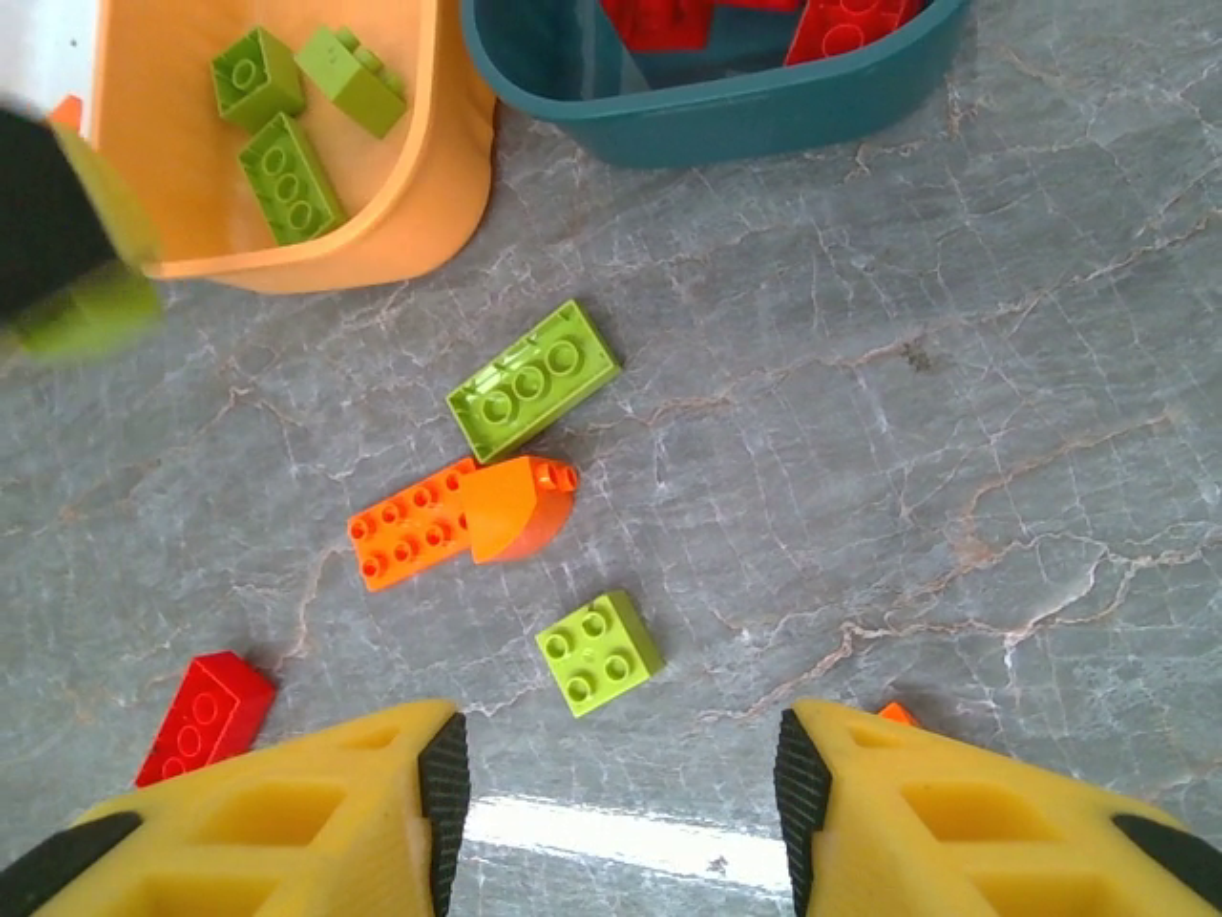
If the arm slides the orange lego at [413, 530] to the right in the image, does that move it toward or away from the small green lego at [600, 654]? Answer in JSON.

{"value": "toward"}

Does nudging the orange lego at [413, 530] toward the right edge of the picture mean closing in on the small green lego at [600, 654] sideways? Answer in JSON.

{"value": "yes"}

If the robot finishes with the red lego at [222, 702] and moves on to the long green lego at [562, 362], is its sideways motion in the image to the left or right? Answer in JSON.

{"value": "right"}

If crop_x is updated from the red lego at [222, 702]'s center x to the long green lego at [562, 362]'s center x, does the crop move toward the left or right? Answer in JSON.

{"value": "right"}

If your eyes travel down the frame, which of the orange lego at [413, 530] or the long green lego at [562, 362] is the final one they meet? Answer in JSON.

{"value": "the orange lego"}

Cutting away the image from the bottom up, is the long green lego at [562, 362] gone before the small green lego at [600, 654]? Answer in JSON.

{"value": "no"}

